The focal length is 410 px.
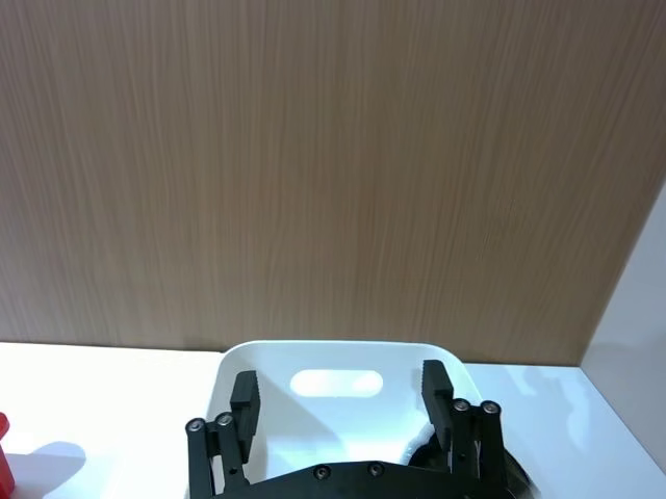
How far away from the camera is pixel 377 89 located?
1.235 ft

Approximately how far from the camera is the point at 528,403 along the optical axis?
456 millimetres

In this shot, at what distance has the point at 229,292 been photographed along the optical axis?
472 mm

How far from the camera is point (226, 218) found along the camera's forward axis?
16.96 inches

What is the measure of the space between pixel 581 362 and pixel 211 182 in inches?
19.76

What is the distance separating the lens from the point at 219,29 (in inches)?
13.80

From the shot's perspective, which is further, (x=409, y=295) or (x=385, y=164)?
(x=409, y=295)

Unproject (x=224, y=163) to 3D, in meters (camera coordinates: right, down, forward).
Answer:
(-0.105, -0.085, 0.404)

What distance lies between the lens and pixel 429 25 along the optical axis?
0.353 meters

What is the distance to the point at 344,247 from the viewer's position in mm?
451

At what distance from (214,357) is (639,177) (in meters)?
0.504

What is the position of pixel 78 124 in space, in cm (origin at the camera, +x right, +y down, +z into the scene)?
(-23.7, -11.9, 38.2)

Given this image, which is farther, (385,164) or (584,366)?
(584,366)

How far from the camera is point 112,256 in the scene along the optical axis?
44.6cm

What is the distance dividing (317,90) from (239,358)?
0.246m

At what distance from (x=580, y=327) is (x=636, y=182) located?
0.192 m

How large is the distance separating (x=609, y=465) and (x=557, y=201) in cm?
26.5

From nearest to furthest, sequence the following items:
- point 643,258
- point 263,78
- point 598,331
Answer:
point 263,78
point 643,258
point 598,331

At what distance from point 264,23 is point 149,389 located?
1.234 ft

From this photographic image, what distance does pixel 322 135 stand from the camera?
0.395 m

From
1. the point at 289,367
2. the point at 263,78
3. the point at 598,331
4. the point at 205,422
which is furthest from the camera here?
the point at 598,331

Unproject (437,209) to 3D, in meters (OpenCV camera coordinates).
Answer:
(0.113, -0.043, 0.434)

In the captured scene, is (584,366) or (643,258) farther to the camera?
(584,366)
